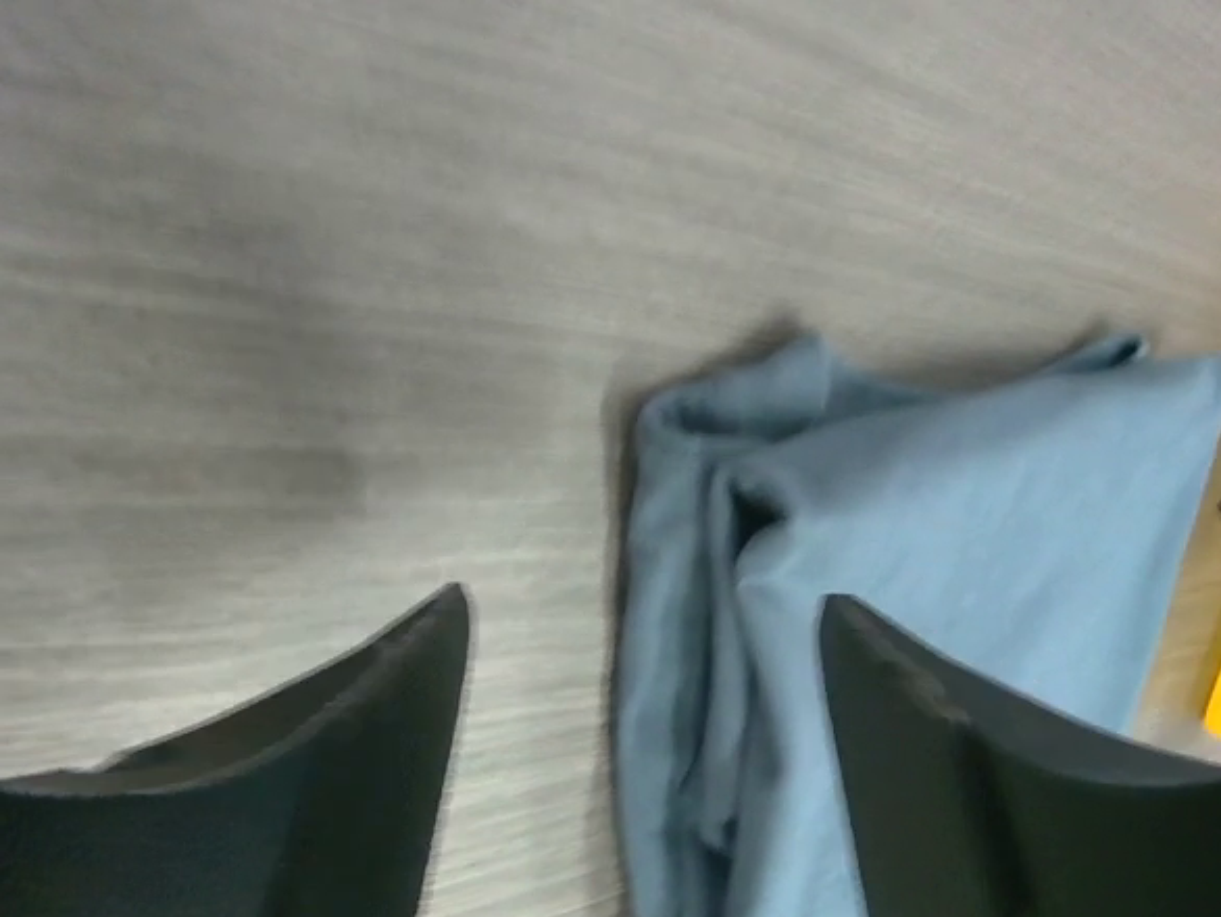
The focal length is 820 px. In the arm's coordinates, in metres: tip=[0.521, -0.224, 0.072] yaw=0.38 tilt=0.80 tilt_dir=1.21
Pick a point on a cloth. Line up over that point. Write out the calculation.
Cloth: at (1011, 519)
Where the gripper would land: (531, 529)
Offset right in the picture ~ 0.136 m
Offset up in the picture ~ -0.015 m
Picture right, in the arm's axes = (cos(yaw), sin(yaw)) = (cos(0.38), sin(0.38)) = (0.929, 0.371)
Picture up, in the arm's axes = (-sin(yaw), cos(yaw)) = (-0.371, 0.929)
Move = offset right * picture right + offset up * picture up = 0.136 * (0.929, 0.371) + (-0.015) * (-0.371, 0.929) = (0.132, 0.037) m
Target = tip + move = (0.521, -0.224) + (0.132, 0.037) = (0.653, -0.187) m
Distance to move = sqrt(0.132**2 + 0.037**2) = 0.137 m
Lined up to begin with (within 0.02 m)? 0.137 >= 0.02, so no
